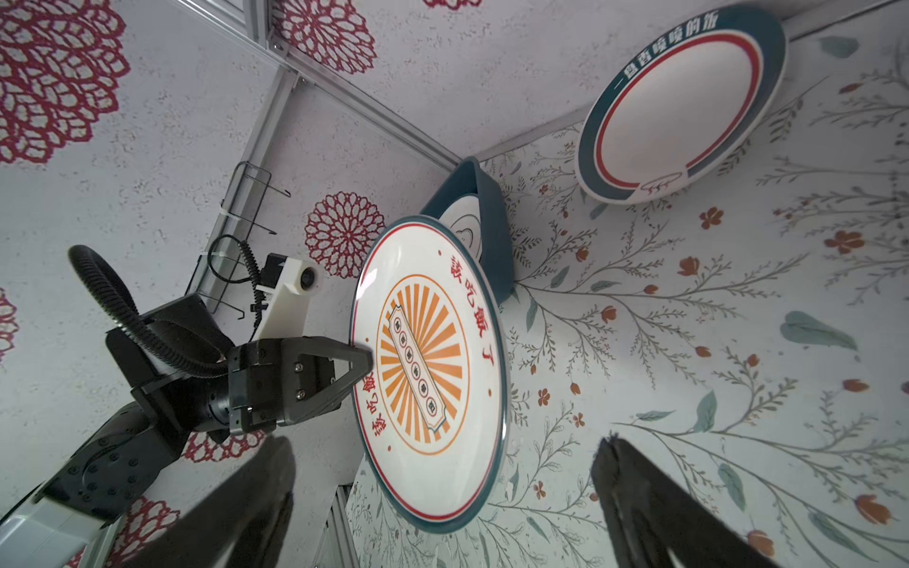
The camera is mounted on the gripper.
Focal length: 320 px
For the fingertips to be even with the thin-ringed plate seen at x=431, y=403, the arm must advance 8.8cm.
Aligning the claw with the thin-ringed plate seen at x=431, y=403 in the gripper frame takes 1.1cm left and 7.4cm down.
